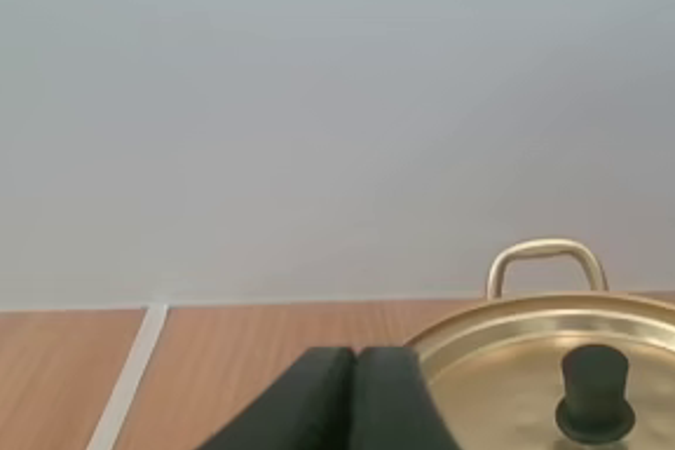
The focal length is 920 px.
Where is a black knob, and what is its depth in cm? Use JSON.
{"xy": [594, 416], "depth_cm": 30.9}
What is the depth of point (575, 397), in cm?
30.7
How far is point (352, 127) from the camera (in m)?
0.491
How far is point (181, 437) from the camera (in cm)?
42.9
